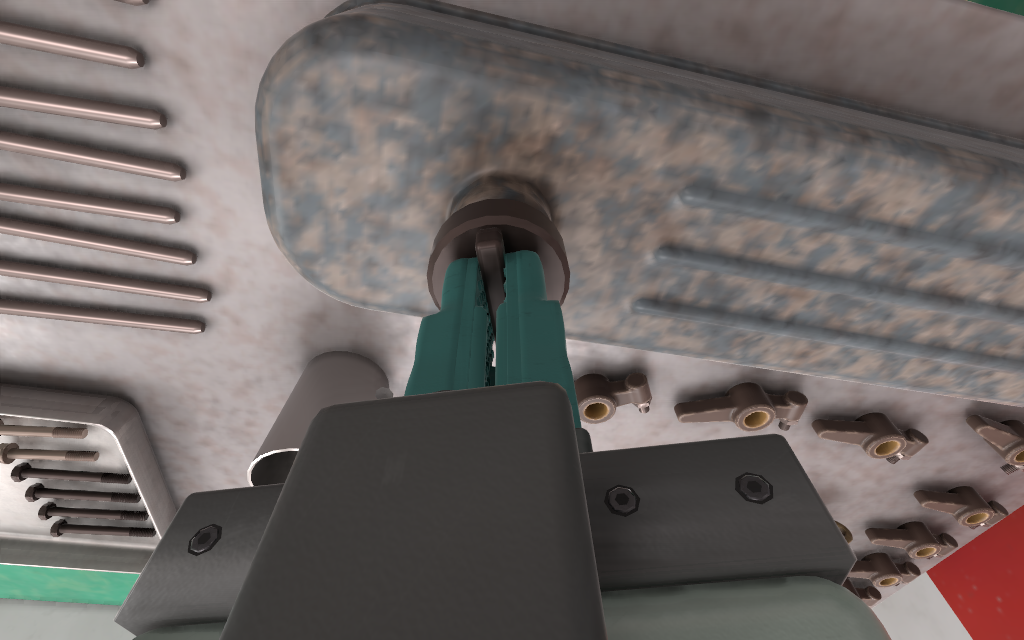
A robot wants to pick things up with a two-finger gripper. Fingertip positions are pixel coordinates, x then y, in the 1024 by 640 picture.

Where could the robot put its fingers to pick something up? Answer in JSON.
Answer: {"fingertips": [[721, 423], [762, 371]]}

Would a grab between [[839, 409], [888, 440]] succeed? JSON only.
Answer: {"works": false, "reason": "slips"}

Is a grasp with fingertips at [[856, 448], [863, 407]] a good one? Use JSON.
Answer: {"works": true}

